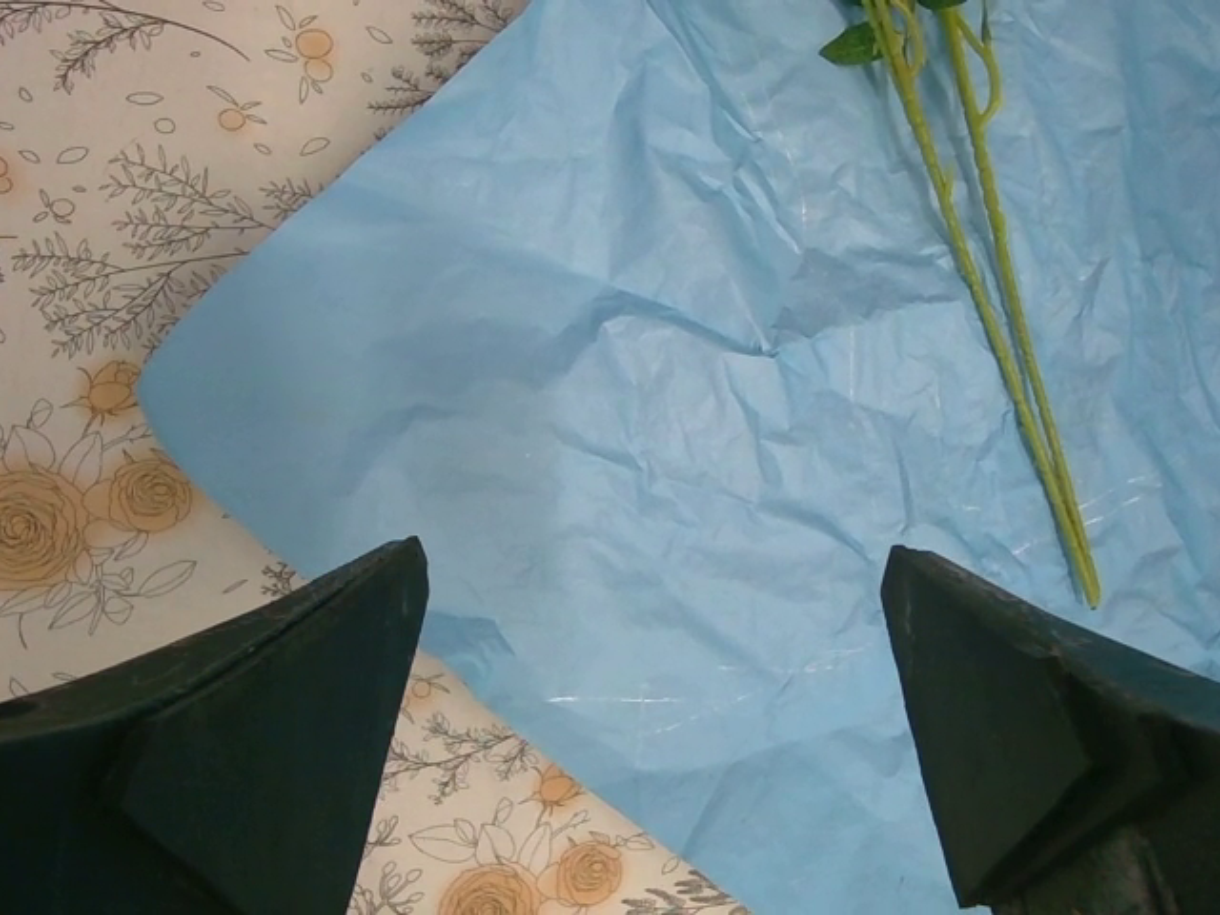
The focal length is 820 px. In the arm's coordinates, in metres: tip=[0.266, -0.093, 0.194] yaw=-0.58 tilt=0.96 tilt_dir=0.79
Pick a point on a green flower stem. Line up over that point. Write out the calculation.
Green flower stem: at (1081, 557)
Going straight down, the gripper lands at: (544, 539)
Gap right in the picture ≈ 0.251 m
Gap up in the picture ≈ -0.010 m
Picture right, in the arm's axes = (cos(yaw), sin(yaw)) = (cos(-0.58), sin(-0.58)) = (0.836, -0.548)
Picture up, in the arm's axes = (-sin(yaw), cos(yaw)) = (0.548, 0.836)
Move = gap right · picture right + gap up · picture up = 0.251 · (0.836, -0.548) + (-0.010) · (0.548, 0.836) = (0.204, -0.146) m
Target = tip + move = (0.266, -0.093) + (0.204, -0.146) = (0.470, -0.239) m
Distance to move = √(0.204² + (-0.146)²) = 0.251 m
Lined up to begin with (within 0.02 m)? 0.251 ≥ 0.02, so no
